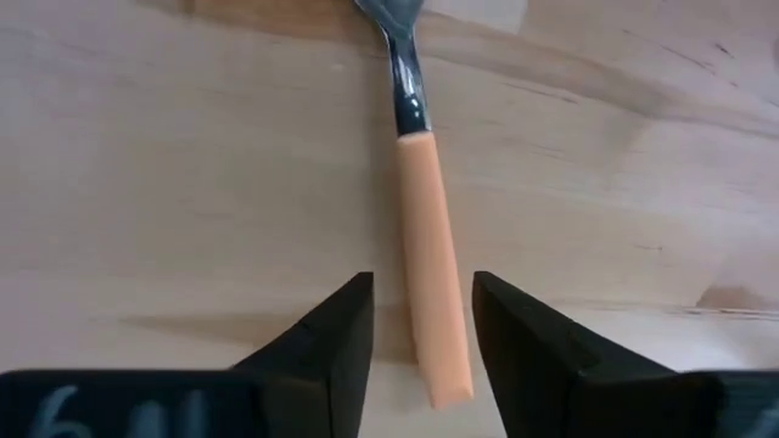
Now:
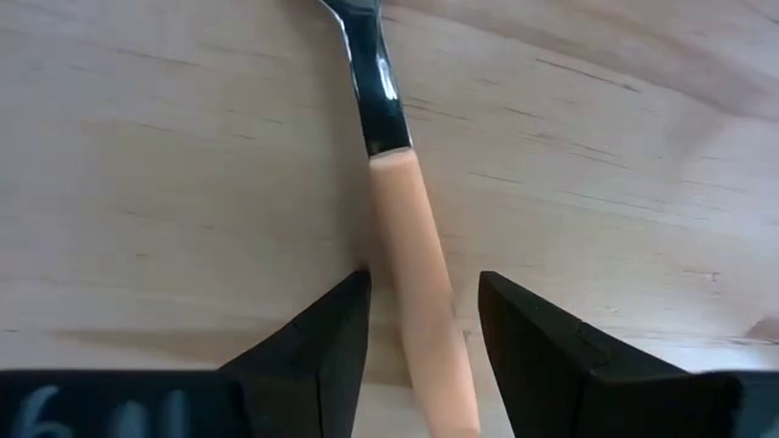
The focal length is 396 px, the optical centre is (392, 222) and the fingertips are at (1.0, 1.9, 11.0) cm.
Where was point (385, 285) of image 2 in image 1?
[397, 267]
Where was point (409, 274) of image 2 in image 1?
[418, 254]
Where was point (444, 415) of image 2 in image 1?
[444, 385]
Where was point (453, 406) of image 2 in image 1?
[452, 377]
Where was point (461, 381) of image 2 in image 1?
[460, 353]
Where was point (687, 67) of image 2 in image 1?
[607, 82]
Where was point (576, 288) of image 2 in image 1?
[548, 266]
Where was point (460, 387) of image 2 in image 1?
[458, 359]
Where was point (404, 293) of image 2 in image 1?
[415, 273]
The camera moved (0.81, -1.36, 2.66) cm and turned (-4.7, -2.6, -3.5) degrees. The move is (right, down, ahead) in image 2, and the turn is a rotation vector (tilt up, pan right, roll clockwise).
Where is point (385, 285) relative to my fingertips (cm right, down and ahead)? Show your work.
In image 1: (397, 267)
Lens distortion: small
Without the rotation = (397, 267) rotated by (4.7, 2.6, 3.5) degrees = (413, 235)
Parallax in y = 235 - 285 = -50 px
Pixels from centre = 235 - 222 = 13 px
Depth = (focal length * move down - pixels from centre * move ahead) / parallax = (396 * (-1.36) - 13 * 2.66) / (-50) = (-538.56 - 34.58) / (-50) = -573.14 / (-50) = 11.5 cm
Right of the camera = (x - centre x) * depth / focal length = (385 - 392) * 11.5 / 396 = -0.2 cm
Down from the camera = (y - centre y) * depth / focal length = (285 - 222) * 11.5 / 396 = 1.8 cm
From the fingertips = (right, down, depth) - fingertips = (-0.2, 1.8, 11.5) - (1.0, 1.9, 11.0) = (-1.2, -0.1, 0.5) cm
If I closed now, would that point be between the fingertips? maybe
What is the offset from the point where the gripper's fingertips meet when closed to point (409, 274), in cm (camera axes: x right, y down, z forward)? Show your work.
In image 1: (418, 254)
Lens distortion: small
Without the rotation = (418, 254) rotated by (4.7, 2.6, 3.5) degrees = (435, 224)
Parallax in y = 224 - 274 = -50 px
Pixels from centre = 224 - 222 = 2 px
Depth = (focal length * move down - pixels from centre * move ahead) / parallax = (396 * (-1.36) - 2 * 2.66) / (-50) = (-538.56 - 5.32) / (-50) = -543.88 / (-50) = 10.9 cm
Right of the camera = (x - centre x) * depth / focal length = (409 - 392) * 10.9 / 396 = 0.5 cm
Down from the camera = (y - centre y) * depth / focal length = (274 - 222) * 10.9 / 396 = 1.4 cm
From the fingertips = (right, down, depth) - fingertips = (0.5, 1.4, 10.9) - (1.0, 1.9, 11.0) = (-0.5, -0.5, -0.1) cm
If I closed now, would that point be between the fingertips? yes
